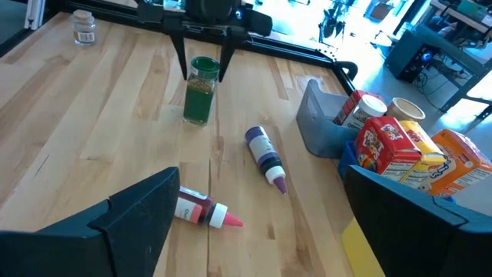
In the direction the gripper is pointing, how far off is the red-capped bottle, in millimetres? Tell me briefly.
=> Roughly 147 mm.
Teleop check — nudging the hand 200 mm forward, would it still be short of the yellow bin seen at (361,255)?
=> No
sideways + vertical offset from gripper axis to the green jar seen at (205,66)
Give it in millimetres. Tell me briefly.
=> 68 mm left and 25 mm up in the tool frame.
Forward gap along the gripper's pointing direction between gripper tips and the lid seen at (373,106), in millimetres? Tell me briefly.
=> 299 mm ahead.
Could you tell me the side and height adjustment to line the gripper up with the yellow bin, in millimetres? Tell me briefly.
=> Just 133 mm right and 184 mm down.
Can you confirm the lid seen at (373,106) lies to the right of the end effector?
=> Yes
For the fingers to point straight at the red-capped bottle, how much horizontal and vertical travel is needed, in millimetres? Tell me briefly.
=> Approximately 65 mm left and 122 mm down.
Give the along-axis distance from the fingertip plane to the green jar. Give it in millimetres. Tell me briefly.
=> 288 mm from the fingertips.
